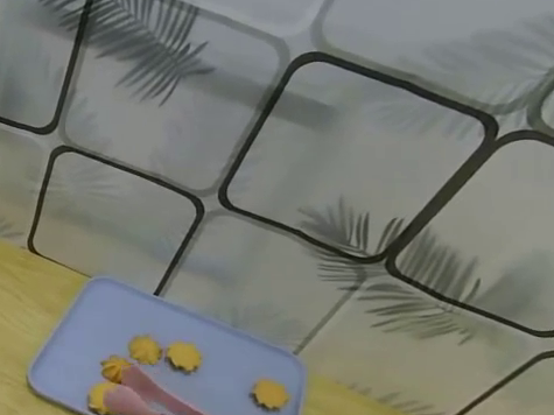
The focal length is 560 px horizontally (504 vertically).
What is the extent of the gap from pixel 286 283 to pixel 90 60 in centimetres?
35.6

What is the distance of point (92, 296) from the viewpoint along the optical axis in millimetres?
667

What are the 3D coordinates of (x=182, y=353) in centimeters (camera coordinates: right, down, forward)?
(-10.6, 19.2, 65.4)

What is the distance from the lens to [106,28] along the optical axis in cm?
54.1

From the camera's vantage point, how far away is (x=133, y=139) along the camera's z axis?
60.3 cm

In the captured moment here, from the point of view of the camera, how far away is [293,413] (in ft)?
2.166

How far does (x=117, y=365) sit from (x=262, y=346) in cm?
20.5

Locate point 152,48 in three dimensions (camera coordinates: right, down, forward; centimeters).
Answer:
(-11.9, -17.1, 55.2)

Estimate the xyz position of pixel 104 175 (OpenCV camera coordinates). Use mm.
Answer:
(-194, -45, 632)

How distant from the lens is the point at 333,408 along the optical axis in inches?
28.40

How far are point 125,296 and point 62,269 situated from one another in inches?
3.72

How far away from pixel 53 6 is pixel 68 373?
1.374 feet

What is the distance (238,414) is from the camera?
2.040 ft

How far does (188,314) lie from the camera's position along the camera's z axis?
0.710 metres

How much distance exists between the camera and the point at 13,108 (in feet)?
1.909

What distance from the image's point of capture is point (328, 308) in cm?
69.6
